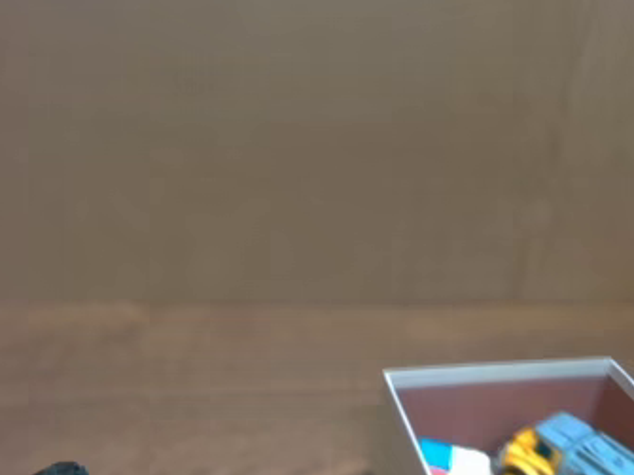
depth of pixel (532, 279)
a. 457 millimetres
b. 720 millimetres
b.
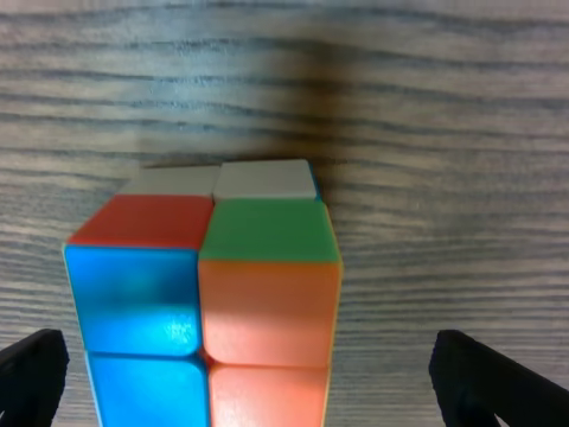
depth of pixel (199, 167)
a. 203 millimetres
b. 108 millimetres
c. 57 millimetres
b.
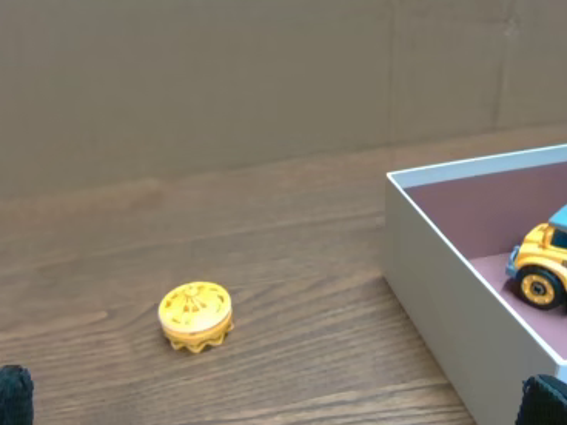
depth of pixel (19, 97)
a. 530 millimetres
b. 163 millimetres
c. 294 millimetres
a.
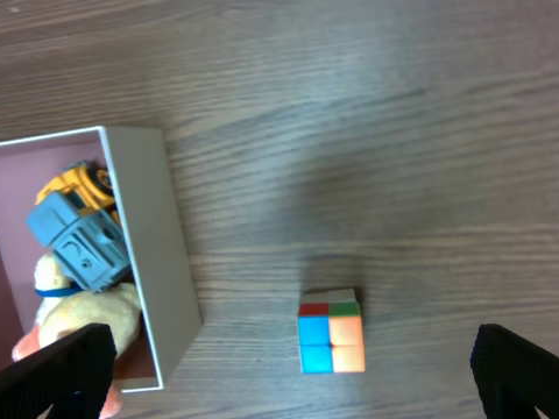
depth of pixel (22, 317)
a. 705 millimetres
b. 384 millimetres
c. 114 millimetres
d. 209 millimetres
b.
